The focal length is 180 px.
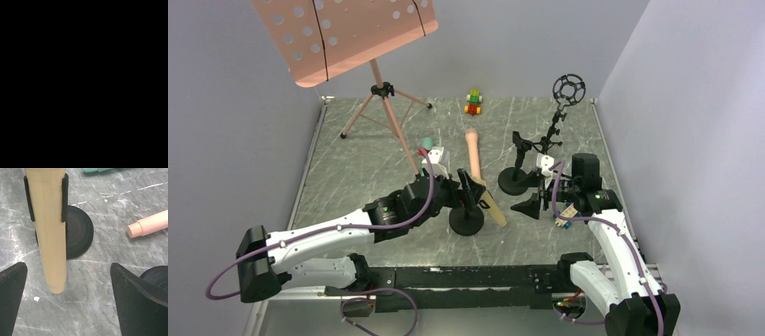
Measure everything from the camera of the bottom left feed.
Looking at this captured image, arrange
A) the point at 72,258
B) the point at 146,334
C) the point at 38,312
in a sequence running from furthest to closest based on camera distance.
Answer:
the point at 72,258 > the point at 38,312 > the point at 146,334

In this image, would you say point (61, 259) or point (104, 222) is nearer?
point (61, 259)

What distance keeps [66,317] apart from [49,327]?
0.032 m

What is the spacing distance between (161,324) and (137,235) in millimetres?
296

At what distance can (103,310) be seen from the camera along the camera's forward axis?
31.8 centimetres

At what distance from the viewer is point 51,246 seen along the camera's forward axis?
0.679 feet

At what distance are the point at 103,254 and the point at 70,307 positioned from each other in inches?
4.45

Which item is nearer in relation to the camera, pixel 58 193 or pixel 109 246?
pixel 58 193

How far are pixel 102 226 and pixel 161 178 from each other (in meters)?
0.185

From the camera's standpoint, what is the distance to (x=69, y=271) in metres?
0.341

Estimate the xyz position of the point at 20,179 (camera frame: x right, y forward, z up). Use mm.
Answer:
(-151, 417, 170)

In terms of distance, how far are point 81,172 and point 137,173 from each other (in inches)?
5.08

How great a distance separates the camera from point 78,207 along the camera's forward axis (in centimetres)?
37.4

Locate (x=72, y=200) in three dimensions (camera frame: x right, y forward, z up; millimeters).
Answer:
(-24, 397, 114)

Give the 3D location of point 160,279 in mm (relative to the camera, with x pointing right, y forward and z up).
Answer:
(130, 321, -47)

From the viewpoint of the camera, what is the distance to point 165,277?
323 mm

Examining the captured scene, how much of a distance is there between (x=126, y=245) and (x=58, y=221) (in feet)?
0.675

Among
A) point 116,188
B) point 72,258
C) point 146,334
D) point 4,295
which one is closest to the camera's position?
point 146,334

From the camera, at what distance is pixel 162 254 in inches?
13.95

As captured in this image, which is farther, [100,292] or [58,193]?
[100,292]

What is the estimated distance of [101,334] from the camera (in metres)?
0.305

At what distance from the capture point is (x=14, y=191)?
1.329 ft

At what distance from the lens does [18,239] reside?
0.364 m
